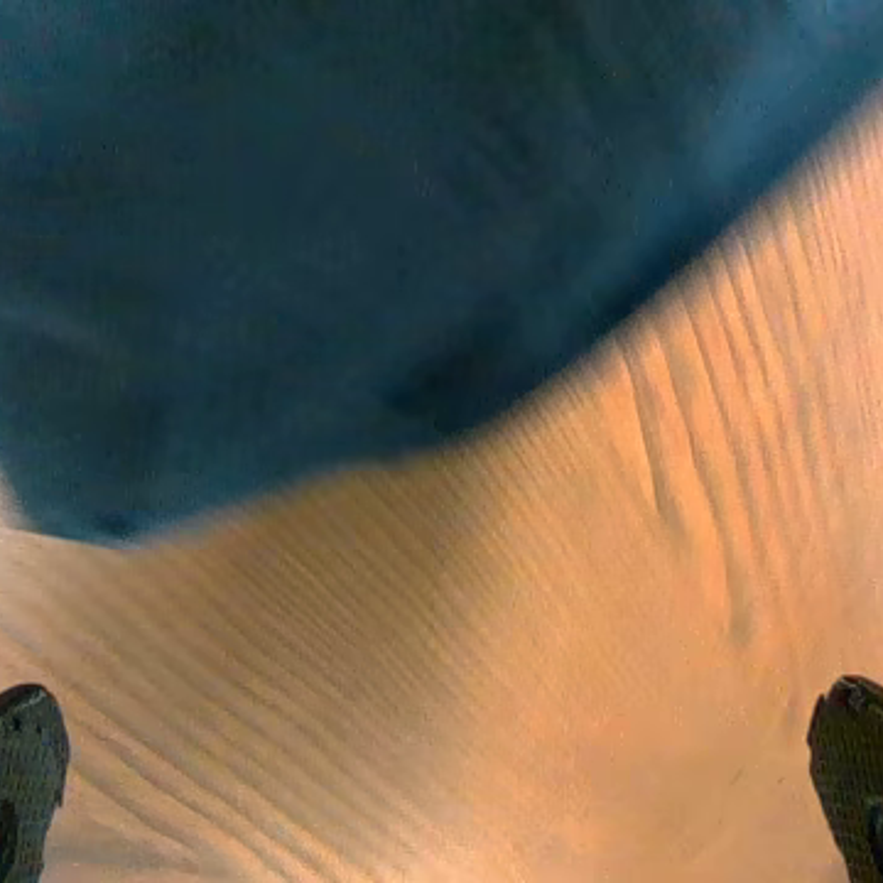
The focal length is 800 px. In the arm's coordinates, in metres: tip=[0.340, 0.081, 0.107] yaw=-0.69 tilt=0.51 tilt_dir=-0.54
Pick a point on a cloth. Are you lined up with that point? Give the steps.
Cloth: at (241, 231)
Spot straight below the gripper: (194, 419)
Gap right in the picture ≈ 0.015 m
Gap up in the picture ≈ 0.043 m
Picture right, in the arm's axes = (cos(yaw), sin(yaw)) = (cos(-0.69), sin(-0.69)) = (0.771, -0.637)
Picture up, in the arm's axes = (-sin(yaw), cos(yaw)) = (0.637, 0.771)
Move = gap right × picture right + gap up × picture up = 0.015 × (0.771, -0.637) + 0.043 × (0.637, 0.771) = (0.039, 0.024) m
Goal = tip + move = (0.340, 0.081) + (0.039, 0.024) = (0.379, 0.105) m
Distance to move = √(0.039² + 0.024²) = 0.046 m
Lined up (within 0.02 m)? 0.046 ≥ 0.02, so no
